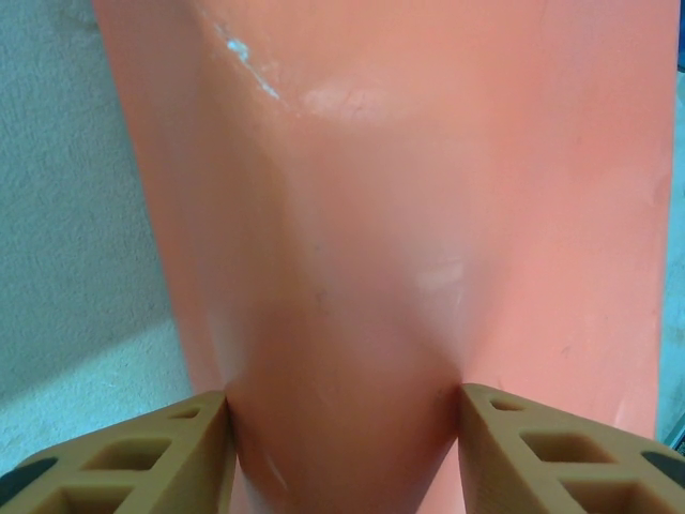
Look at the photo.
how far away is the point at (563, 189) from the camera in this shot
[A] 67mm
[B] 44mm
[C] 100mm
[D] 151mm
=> C
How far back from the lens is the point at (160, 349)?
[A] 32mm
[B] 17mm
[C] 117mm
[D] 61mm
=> C
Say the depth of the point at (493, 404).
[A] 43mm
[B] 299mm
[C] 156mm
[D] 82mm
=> D
